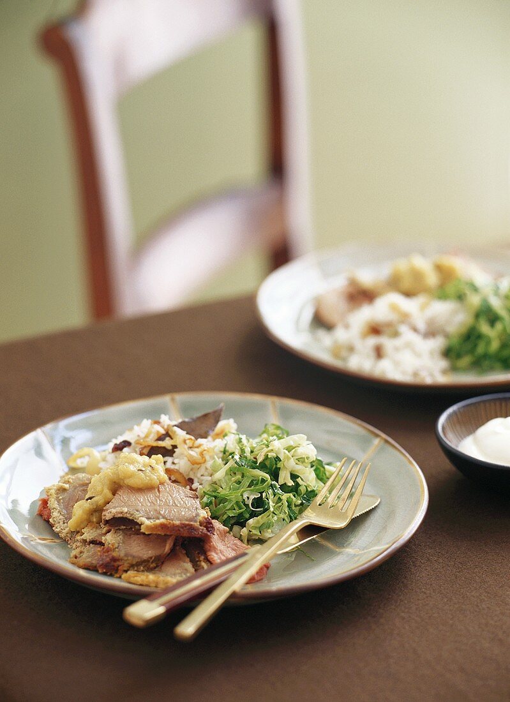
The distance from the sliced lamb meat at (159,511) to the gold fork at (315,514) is 101 mm.
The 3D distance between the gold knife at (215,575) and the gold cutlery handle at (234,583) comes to 13 mm.
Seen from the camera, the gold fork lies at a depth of 762 mm.
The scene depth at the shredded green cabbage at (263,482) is 777 mm.
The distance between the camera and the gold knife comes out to 676 mm.
